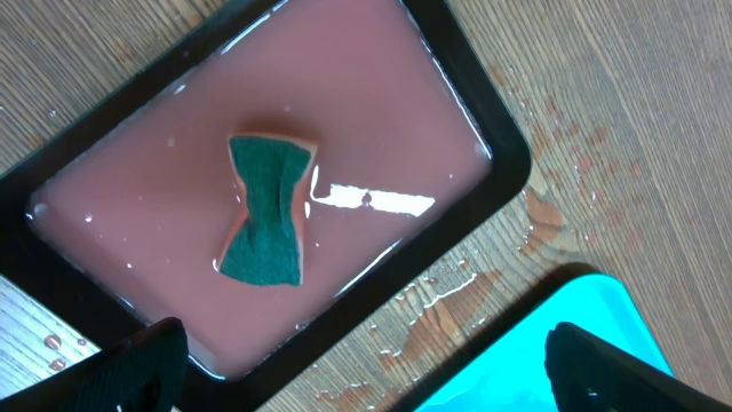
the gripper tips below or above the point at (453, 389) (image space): above
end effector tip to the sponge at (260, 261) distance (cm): 14.3
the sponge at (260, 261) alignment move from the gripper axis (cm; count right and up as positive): (-6.4, -5.5)
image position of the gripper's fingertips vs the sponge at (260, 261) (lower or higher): lower
